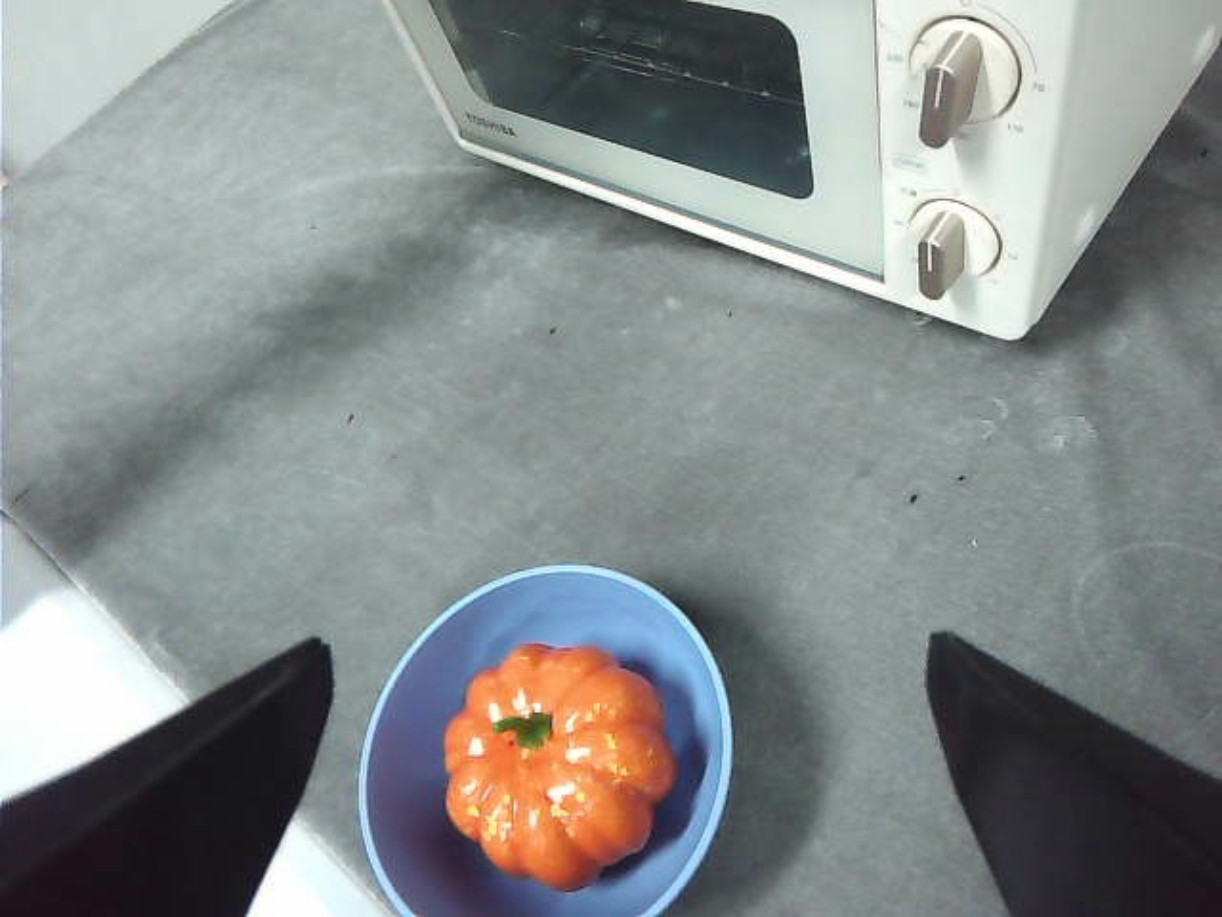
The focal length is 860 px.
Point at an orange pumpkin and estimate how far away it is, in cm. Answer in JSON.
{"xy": [558, 753], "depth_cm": 29.3}
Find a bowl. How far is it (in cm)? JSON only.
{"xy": [434, 874], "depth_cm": 30.5}
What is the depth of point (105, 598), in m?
0.457
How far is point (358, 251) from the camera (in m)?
0.556
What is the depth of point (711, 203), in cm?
42.5
